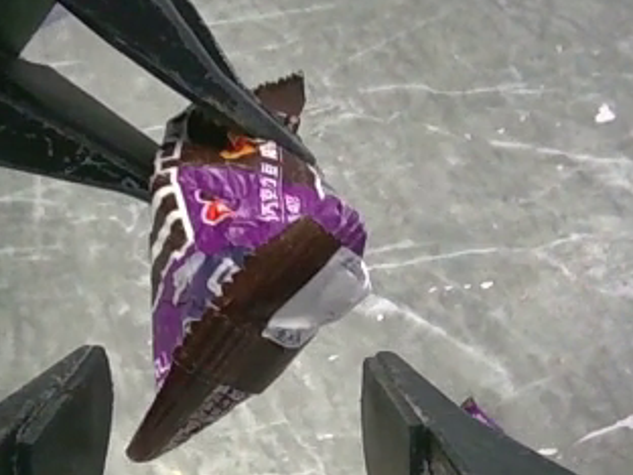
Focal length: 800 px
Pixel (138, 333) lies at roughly 50.8 centimetres from the camera.
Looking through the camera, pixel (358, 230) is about 13.9 centimetres away.
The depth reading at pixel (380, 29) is 59.3 centimetres.
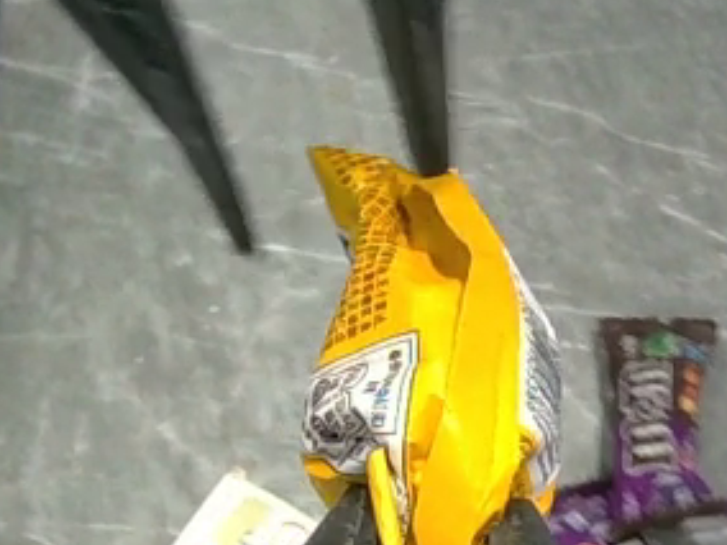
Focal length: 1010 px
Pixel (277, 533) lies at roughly 41.5 centimetres from the camera.
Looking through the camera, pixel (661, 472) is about 43.2 centimetres away.
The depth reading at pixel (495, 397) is 14.2 centimetres.
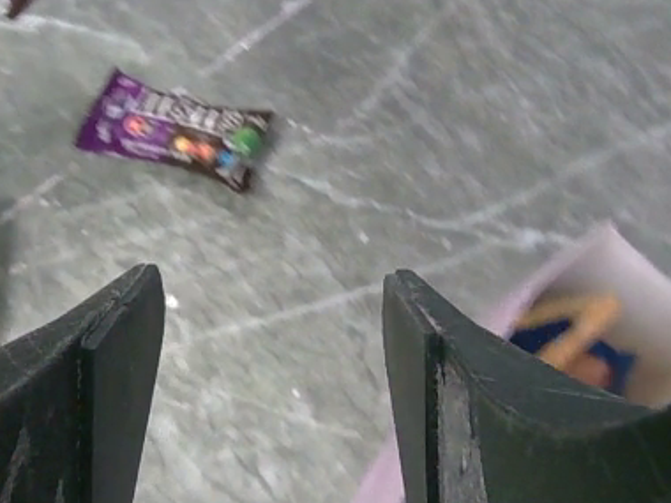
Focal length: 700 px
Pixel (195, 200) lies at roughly 46.1 centimetres from the camera.
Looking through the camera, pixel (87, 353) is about 9.7 centimetres away.
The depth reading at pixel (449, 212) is 46.7 centimetres.
